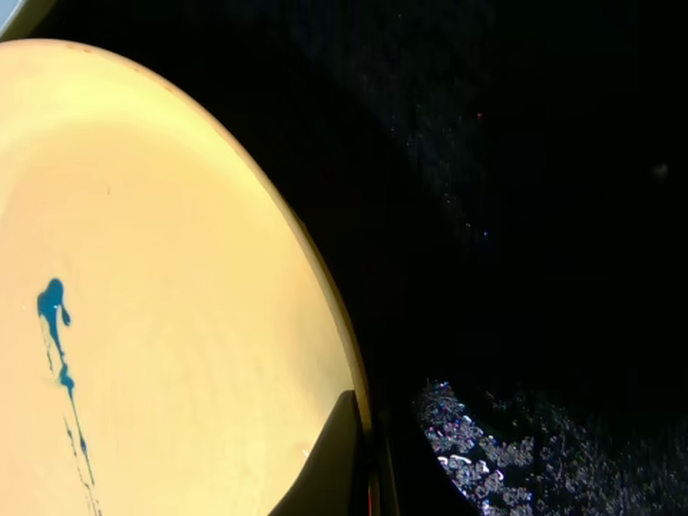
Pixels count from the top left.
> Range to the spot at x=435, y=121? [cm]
The depth is 10.3 cm.
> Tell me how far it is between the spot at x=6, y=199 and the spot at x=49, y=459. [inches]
Straight line: 3.1 in.
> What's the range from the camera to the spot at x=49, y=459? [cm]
Estimated at 14.3 cm.
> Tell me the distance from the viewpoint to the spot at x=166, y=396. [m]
Looks like 0.123 m.
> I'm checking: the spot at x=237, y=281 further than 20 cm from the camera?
No
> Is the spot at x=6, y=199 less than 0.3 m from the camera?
Yes
